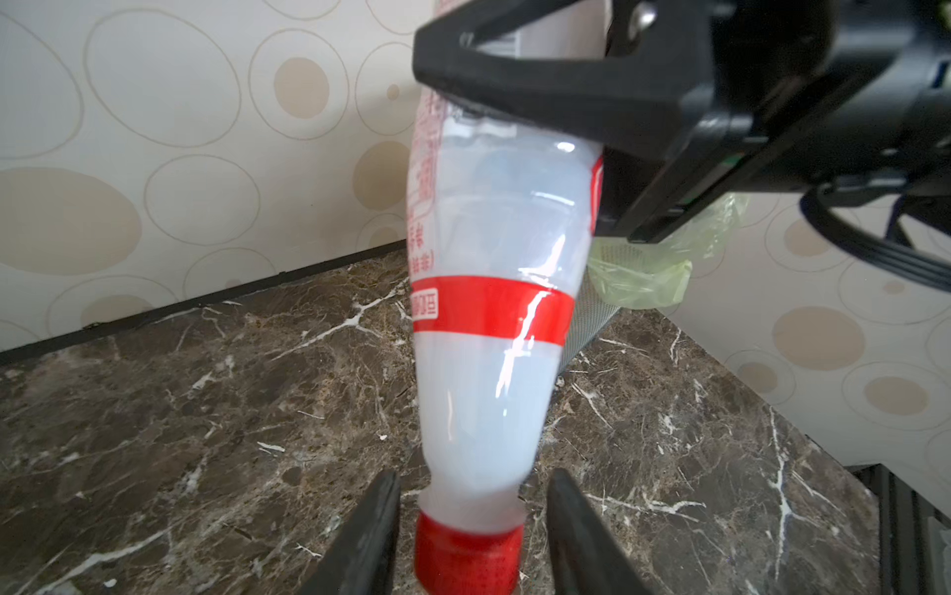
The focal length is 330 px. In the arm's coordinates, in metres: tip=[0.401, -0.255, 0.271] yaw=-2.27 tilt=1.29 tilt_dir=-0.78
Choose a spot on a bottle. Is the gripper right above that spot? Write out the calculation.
Bottle: pixel (503, 195)
Spot straight below the gripper: (468, 489)
Gap right in the picture ≈ -0.007 m, ignoring height (the point only appears right of the landing spot because of the viewpoint)
Gap up in the picture ≈ 0.045 m
Picture right, in the arm's axes = (cos(yaw), sin(yaw)) = (cos(-2.27), sin(-2.27)) = (-0.644, -0.765)
Picture up, in the arm's axes = (-sin(yaw), cos(yaw)) = (0.765, -0.644)
Move = gap right × picture right + gap up × picture up = -0.007 × (-0.644, -0.765) + 0.045 × (0.765, -0.644) = (0.039, -0.024) m
New position = tip + move = (0.401, -0.255) + (0.039, -0.024) = (0.440, -0.279) m
Length of the move = √(0.039² + (-0.024)²) = 0.046 m
Lined up (within 0.02 m)? 0.046 ≥ 0.02, so no
